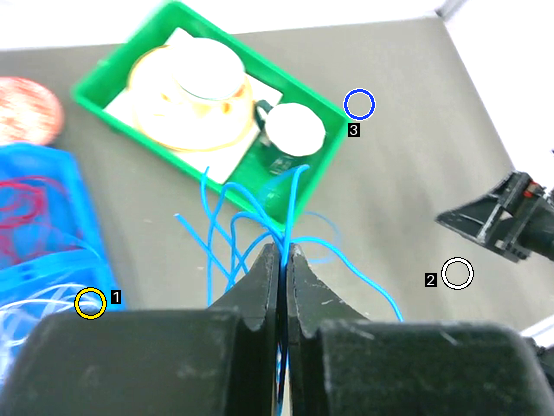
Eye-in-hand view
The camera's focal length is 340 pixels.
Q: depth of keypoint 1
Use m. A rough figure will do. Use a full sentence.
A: In camera coordinates, keypoint 1 has a depth of 0.43 m.
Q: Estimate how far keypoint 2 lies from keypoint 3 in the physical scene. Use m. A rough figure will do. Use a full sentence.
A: The distance from keypoint 3 to keypoint 2 is 0.38 m.
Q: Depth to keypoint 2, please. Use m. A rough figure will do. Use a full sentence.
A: Keypoint 2 sits 0.63 m from the camera.
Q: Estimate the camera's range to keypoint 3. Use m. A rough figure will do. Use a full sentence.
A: In camera coordinates, keypoint 3 has a depth of 0.68 m.
